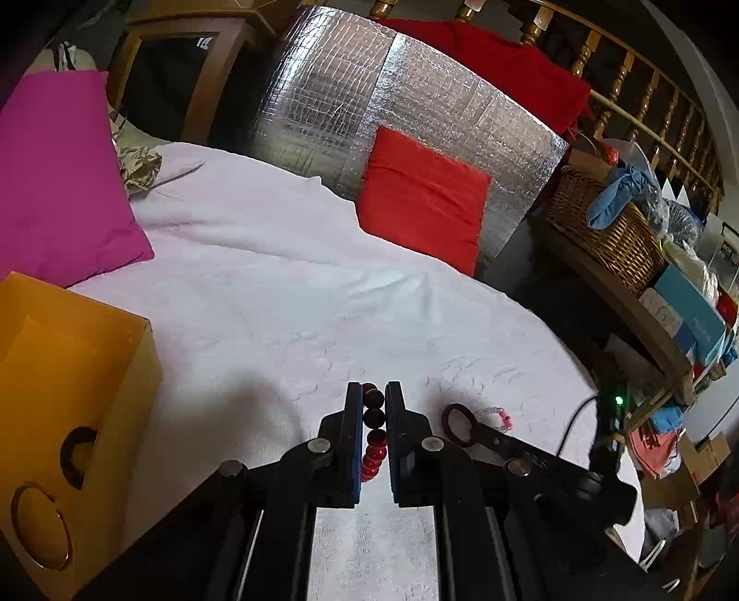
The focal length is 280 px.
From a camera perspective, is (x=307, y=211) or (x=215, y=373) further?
(x=307, y=211)

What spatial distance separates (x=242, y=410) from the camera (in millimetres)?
200

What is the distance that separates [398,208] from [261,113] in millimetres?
537

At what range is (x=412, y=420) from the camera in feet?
0.296

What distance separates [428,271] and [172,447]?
1.752 feet

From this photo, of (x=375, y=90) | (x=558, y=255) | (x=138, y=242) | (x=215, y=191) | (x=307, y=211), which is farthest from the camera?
(x=558, y=255)

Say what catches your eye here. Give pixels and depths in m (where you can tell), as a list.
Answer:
- orange box (69, 393)
- white bedspread (287, 296): 0.335 m
- red bead bracelet (373, 432)
- silver foil panel (384, 97): 0.661 m
- magenta cushion (56, 176)

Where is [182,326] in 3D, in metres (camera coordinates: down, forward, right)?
(0.008, 0.230, -0.179)

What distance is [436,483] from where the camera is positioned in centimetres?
6.5

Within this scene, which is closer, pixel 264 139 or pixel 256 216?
pixel 256 216

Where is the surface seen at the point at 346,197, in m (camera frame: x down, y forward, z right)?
(-0.397, 0.875, -0.073)

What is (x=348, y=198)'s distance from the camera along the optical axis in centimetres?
87.7

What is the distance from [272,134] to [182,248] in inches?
24.17

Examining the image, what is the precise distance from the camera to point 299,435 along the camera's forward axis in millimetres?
206

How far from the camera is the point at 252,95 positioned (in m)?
0.613

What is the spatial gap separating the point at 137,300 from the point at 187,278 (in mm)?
73

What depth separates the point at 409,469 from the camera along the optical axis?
7.0 cm

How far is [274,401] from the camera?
219mm
